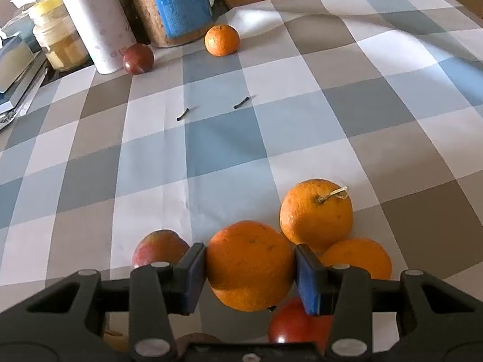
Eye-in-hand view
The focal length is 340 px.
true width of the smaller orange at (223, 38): 0.04 m
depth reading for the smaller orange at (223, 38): 0.34 m
